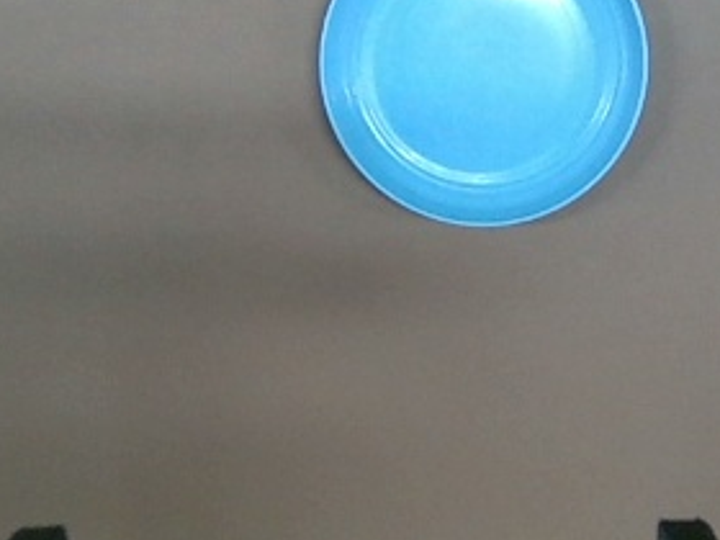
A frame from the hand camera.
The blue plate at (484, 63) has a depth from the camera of 60.1 centimetres.
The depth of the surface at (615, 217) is 62.2 centimetres.
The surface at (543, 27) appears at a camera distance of 58.9 centimetres.
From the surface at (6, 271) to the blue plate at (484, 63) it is 35.4 centimetres.
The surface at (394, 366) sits 67.5 centimetres from the camera.
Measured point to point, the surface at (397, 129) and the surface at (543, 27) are 11.1 centimetres apart.
